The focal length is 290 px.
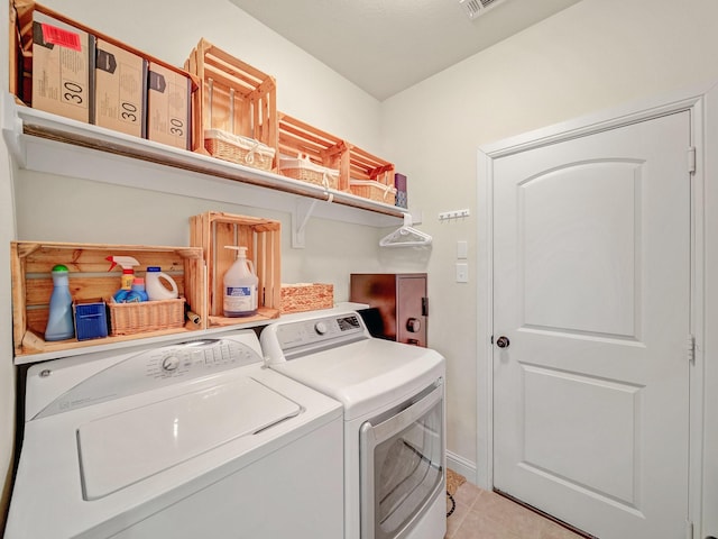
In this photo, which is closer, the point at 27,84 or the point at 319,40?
the point at 27,84

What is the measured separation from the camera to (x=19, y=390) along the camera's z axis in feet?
2.96

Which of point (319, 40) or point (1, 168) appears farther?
point (319, 40)

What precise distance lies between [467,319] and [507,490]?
3.41ft

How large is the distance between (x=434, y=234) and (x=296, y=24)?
153 centimetres

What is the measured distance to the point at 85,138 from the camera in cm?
90

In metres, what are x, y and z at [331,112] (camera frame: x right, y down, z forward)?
(-0.19, -1.11, 2.06)

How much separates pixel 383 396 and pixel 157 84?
139cm

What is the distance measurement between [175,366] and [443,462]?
4.17 ft

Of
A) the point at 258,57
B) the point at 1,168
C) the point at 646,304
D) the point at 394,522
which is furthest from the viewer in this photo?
the point at 258,57

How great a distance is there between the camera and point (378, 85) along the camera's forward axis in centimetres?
225

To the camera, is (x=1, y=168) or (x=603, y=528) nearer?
(x=1, y=168)

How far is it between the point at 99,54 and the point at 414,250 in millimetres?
1858

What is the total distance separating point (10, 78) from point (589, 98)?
2.30 metres

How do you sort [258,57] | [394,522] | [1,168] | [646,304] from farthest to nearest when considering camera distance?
[258,57], [646,304], [394,522], [1,168]

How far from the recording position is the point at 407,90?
227 centimetres

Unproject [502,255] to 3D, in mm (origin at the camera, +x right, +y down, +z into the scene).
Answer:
(882, -86, 1796)

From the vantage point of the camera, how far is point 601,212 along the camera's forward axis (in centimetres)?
149

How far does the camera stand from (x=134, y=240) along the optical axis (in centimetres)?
122

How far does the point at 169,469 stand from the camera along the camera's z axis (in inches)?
25.6

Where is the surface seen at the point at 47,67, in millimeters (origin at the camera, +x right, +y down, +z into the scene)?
(-907, -587, 849)

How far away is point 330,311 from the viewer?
1.67m

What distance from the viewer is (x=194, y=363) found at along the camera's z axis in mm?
1117
